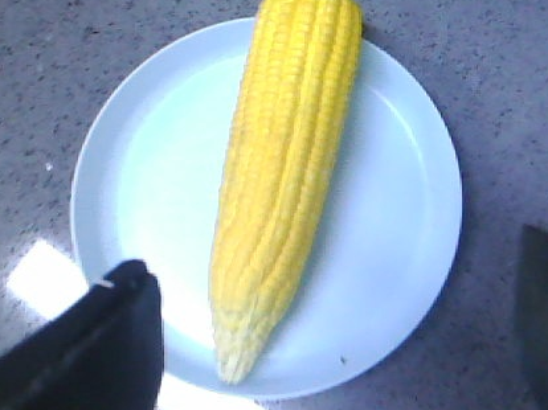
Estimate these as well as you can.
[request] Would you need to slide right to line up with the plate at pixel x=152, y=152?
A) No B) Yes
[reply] A
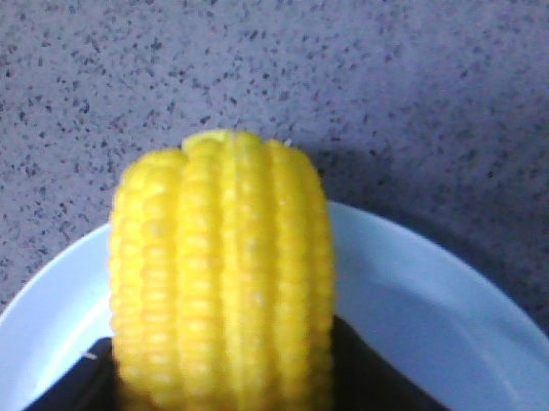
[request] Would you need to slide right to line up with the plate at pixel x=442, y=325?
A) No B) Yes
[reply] B
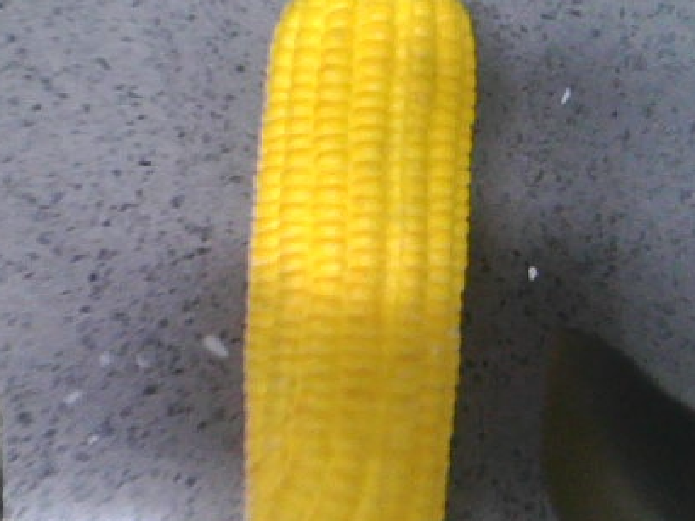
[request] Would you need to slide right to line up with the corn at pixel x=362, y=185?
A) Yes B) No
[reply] A
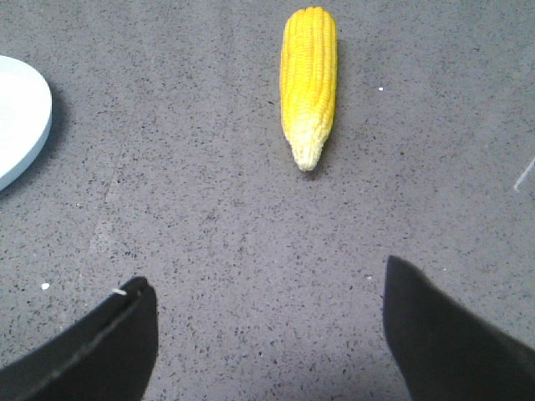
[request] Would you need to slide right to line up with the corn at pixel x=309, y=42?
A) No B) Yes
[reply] B
